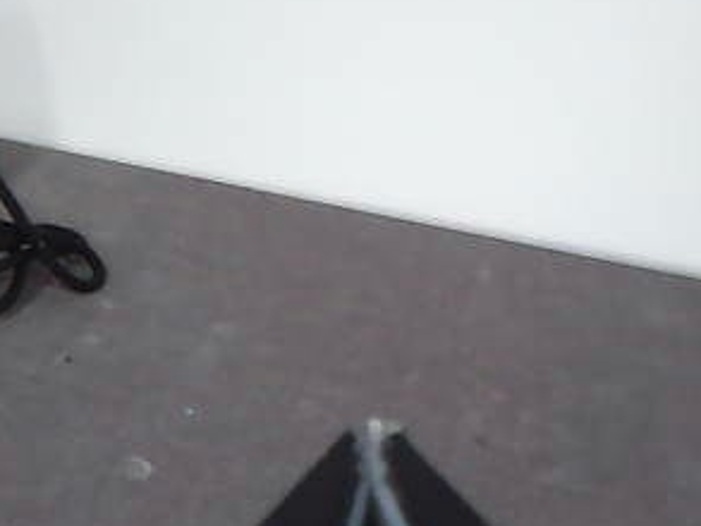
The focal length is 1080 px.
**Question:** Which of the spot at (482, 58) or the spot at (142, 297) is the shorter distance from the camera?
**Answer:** the spot at (142, 297)

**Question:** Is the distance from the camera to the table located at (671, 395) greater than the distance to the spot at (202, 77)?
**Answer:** no

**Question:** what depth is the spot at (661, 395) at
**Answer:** 25.3 inches

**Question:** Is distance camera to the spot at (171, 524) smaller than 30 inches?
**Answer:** yes

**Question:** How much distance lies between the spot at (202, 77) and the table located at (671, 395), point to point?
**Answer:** 15.7 inches

